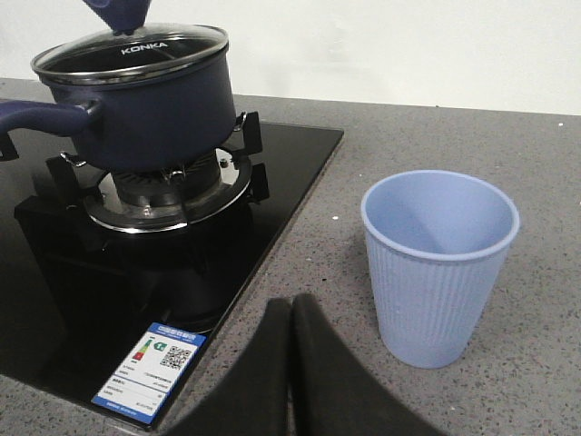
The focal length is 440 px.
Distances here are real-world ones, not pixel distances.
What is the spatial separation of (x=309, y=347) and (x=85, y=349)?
0.943 ft

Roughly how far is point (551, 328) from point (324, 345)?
0.916 ft

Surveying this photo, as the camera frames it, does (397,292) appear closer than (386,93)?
Yes

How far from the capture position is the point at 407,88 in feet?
2.024

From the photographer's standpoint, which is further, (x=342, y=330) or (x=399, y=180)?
(x=342, y=330)

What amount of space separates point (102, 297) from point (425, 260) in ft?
0.873

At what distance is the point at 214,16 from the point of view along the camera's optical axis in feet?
2.109

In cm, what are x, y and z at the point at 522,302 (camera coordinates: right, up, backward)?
(16.5, -6.8, -32.4)

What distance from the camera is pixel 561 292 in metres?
0.328

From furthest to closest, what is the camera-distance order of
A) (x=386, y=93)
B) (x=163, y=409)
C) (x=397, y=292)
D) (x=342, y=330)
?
(x=386, y=93) → (x=342, y=330) → (x=163, y=409) → (x=397, y=292)

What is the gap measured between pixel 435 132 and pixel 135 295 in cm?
39.2

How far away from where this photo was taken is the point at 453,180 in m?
0.273

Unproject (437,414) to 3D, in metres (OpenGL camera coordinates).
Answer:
(0.083, -0.120, -0.261)

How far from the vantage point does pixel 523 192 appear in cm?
43.5

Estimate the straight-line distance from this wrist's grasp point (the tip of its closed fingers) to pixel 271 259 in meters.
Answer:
0.269

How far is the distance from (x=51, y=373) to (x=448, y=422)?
258mm

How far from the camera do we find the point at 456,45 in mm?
565

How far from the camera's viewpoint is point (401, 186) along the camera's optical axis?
0.931 feet

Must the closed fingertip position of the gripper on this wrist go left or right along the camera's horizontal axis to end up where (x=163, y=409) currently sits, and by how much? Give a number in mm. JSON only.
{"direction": "left", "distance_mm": 80}

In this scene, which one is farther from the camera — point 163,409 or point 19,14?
point 19,14

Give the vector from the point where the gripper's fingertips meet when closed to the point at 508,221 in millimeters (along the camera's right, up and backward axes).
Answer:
(112, 25, -118)

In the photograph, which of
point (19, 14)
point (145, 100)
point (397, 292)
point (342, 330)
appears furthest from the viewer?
point (19, 14)

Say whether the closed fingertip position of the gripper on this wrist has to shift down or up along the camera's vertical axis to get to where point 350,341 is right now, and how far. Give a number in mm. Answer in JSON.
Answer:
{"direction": "down", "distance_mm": 61}

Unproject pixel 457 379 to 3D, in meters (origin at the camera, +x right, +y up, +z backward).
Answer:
(0.101, -0.106, -0.279)

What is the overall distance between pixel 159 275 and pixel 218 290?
0.057 metres

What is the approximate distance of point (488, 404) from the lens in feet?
0.866

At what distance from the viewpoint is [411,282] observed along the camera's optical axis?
232 millimetres
